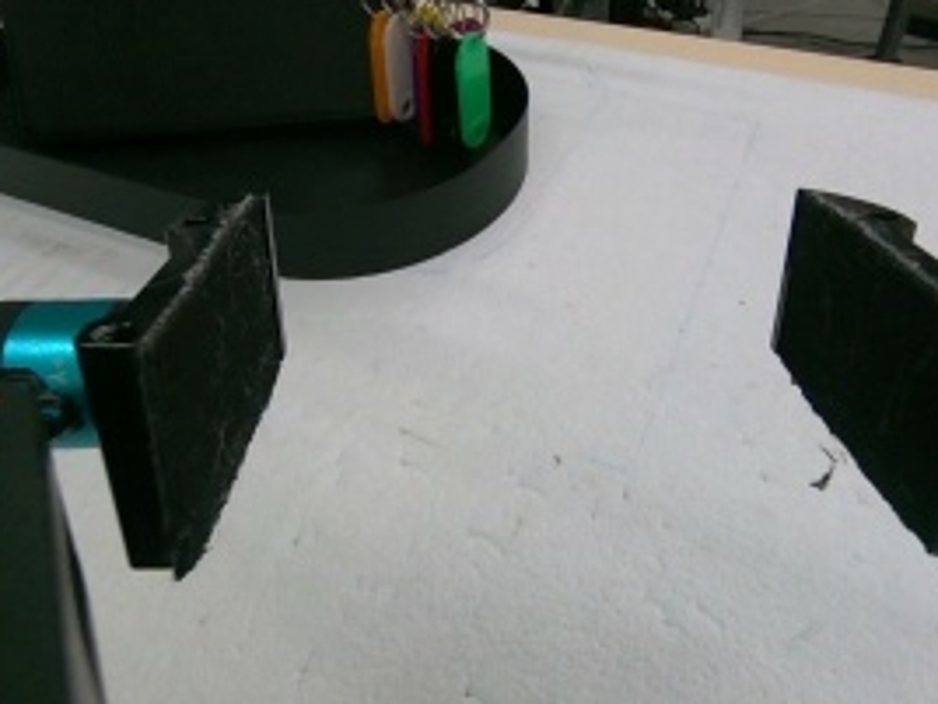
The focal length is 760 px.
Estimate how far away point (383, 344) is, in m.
0.25
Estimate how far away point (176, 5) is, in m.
0.33
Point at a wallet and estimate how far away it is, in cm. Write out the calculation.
Pixel: (187, 22)
Edge pixels: (6, 40), (361, 9)
Apparent size = sqrt((361 - 6)^2 + (40 - 9)^2) = 356 px
True size ≈ 16.2 cm
Distance = focal length * true size / apparent size = 760 * 16.2 / 356 = 34.6 cm
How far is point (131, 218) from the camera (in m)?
0.29
